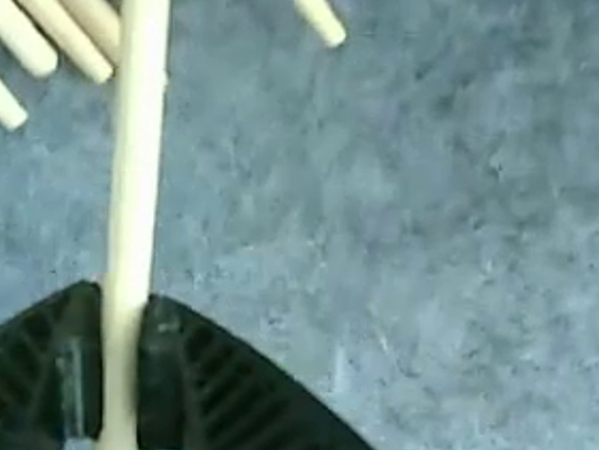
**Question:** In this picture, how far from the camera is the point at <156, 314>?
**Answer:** 12.1 cm

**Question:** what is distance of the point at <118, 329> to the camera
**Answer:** 12.4 cm

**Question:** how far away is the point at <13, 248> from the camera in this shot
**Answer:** 17.3 cm

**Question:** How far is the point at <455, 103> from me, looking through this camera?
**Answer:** 16.9 cm

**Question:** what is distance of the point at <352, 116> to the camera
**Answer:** 16.8 cm

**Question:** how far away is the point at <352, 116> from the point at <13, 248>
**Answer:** 6.6 cm

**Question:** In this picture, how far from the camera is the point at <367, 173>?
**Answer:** 17.3 cm

